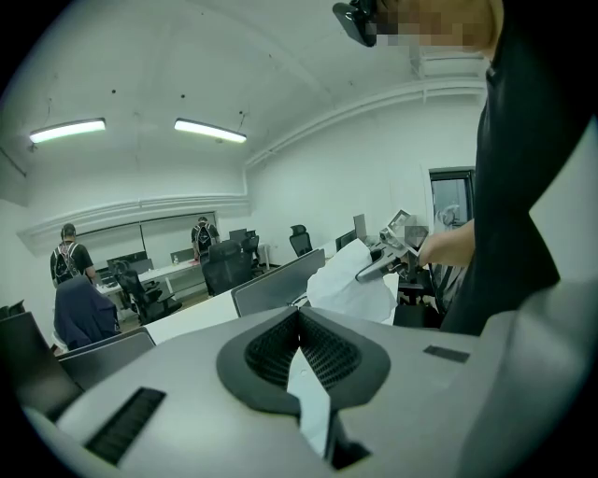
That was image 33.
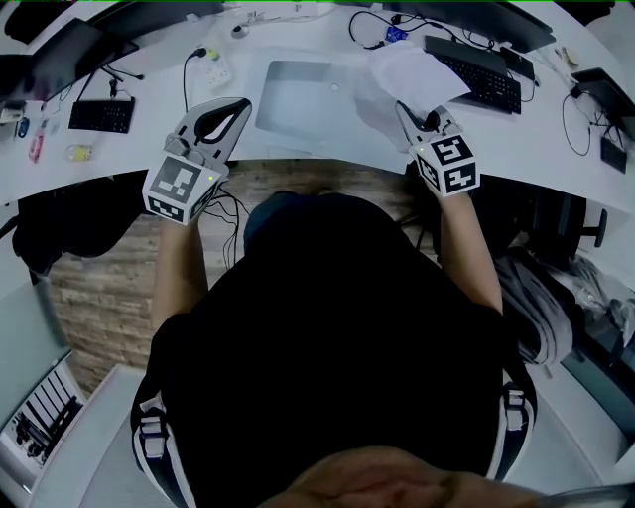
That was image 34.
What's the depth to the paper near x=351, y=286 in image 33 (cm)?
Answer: 32 cm
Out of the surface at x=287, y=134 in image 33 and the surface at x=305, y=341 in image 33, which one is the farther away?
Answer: the surface at x=287, y=134 in image 33
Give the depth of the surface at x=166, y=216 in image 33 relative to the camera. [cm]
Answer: 249 cm
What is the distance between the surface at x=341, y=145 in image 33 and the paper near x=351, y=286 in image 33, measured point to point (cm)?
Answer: 270 cm
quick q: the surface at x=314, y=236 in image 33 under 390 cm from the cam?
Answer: yes
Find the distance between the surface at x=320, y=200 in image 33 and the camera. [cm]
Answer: 270 cm
